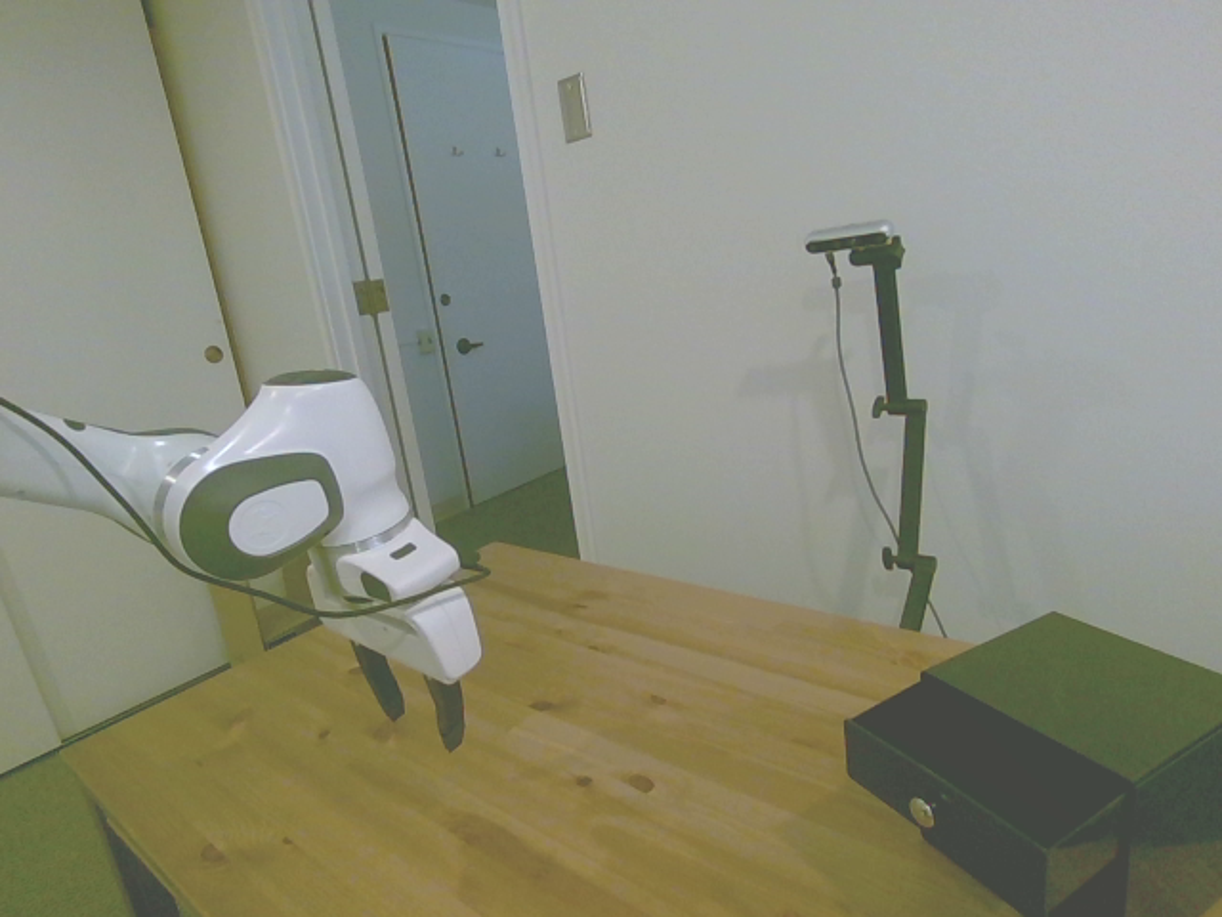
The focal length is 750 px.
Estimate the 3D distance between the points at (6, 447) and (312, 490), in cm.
19.1
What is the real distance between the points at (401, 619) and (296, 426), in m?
0.181
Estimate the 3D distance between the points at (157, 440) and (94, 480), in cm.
5.4
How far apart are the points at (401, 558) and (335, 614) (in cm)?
14.6
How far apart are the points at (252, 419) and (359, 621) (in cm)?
21.4
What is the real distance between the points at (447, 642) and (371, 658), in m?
0.151
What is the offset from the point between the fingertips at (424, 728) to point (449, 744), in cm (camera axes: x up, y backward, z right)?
0.0, 3.8, 3.2
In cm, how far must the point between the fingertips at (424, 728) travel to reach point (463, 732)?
5.0
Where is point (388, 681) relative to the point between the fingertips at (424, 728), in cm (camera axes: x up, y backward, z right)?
4.2, -1.1, -3.7
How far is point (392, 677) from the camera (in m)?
0.723
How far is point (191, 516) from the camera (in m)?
0.496
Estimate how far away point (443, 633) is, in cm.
59.0
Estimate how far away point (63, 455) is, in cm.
52.4
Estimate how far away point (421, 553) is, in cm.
60.2
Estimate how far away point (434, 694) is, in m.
0.644
